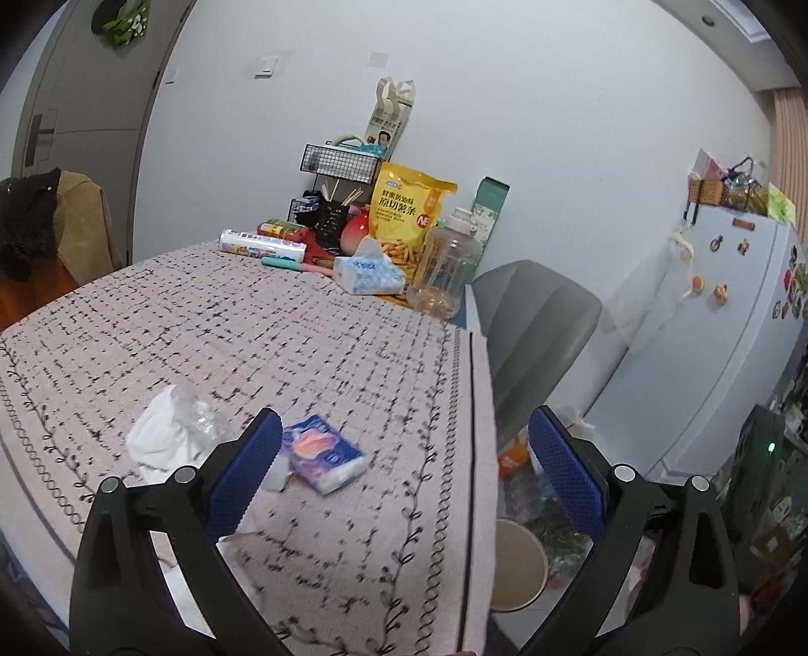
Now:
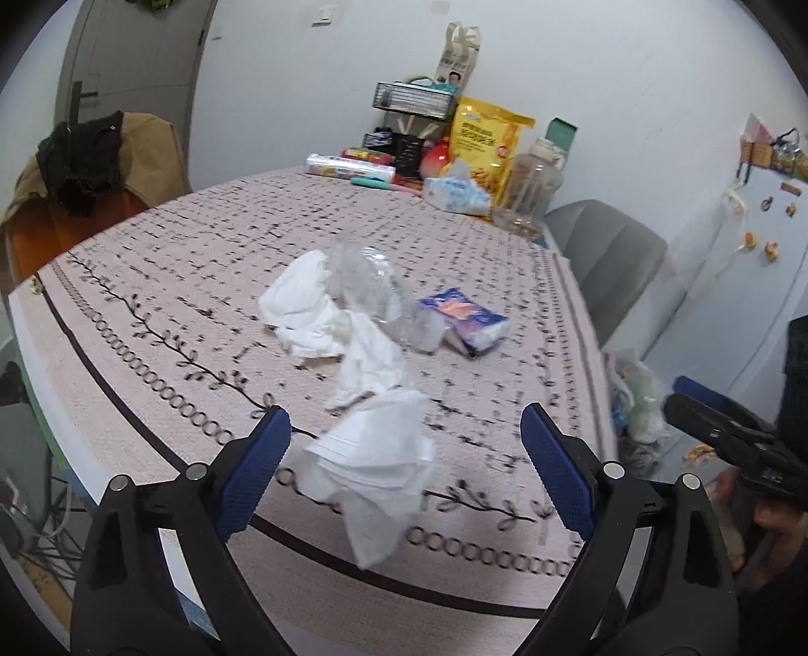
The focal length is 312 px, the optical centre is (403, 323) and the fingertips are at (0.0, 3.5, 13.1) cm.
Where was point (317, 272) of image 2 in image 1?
[173, 411]
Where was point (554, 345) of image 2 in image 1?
[434, 464]
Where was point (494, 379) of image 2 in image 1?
[347, 517]
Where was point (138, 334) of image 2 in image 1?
[47, 448]
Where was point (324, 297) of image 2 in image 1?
[179, 437]
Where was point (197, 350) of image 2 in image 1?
[88, 473]
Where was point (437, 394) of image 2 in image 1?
[281, 535]
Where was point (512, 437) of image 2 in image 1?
[354, 579]
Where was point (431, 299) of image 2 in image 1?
[289, 430]
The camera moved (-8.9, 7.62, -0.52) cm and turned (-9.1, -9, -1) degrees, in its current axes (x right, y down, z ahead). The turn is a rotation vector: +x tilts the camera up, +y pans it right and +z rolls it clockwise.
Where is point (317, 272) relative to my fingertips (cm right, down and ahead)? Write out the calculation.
In image 1: (173, 411)
Lens distortion: too large to triangulate
Depth ~ 23.5 cm
Right of the camera ~ -6.7 cm
Down from the camera ~ -4.0 cm
Offset = (right, down, depth) - fingertips = (-6.7, -4.0, 23.5) - (0.0, 3.5, 13.1) = (-6.7, -7.5, 10.4) cm
Between the fingers? no
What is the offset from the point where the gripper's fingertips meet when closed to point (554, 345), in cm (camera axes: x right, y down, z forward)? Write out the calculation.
In image 1: (434, 464)
Lens distortion: too large to triangulate
Depth ~ 32.0 cm
Right of the camera ~ 16.9 cm
Down from the camera ~ 2.4 cm
Offset = (right, down, depth) - fingertips = (16.9, 2.4, 32.0) - (0.0, 3.5, 13.1) = (16.9, -1.1, 18.9) cm
Between the fingers? no
